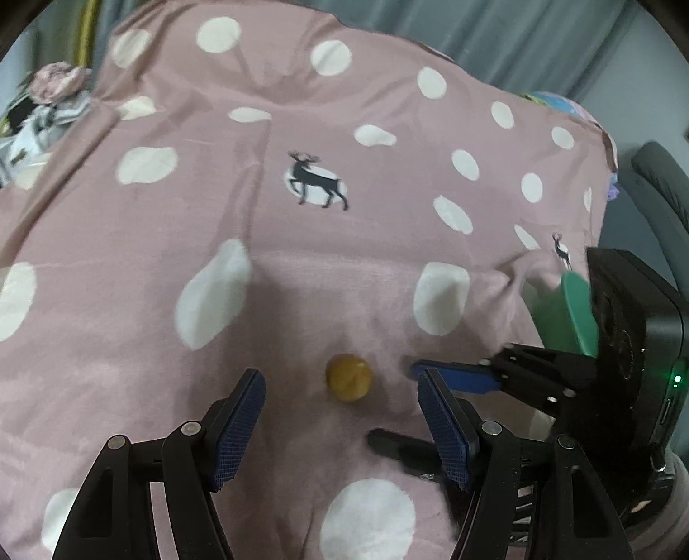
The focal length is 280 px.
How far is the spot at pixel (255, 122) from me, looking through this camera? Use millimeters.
The spot at pixel (255, 122) has a depth from the camera of 330 millimeters.
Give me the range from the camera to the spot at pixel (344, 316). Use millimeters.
The camera sees the spot at pixel (344, 316) at a depth of 190 millimeters.
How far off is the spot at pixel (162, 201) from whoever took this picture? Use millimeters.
Seen from the camera, the spot at pixel (162, 201) lies at a depth of 198 millimeters.
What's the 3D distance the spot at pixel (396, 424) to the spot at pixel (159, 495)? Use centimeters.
The 3D distance between the spot at pixel (396, 424) and the spot at pixel (159, 495) comes to 15.4 centimeters.
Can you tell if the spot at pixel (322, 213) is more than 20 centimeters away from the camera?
Yes.
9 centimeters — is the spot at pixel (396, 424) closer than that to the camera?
No.
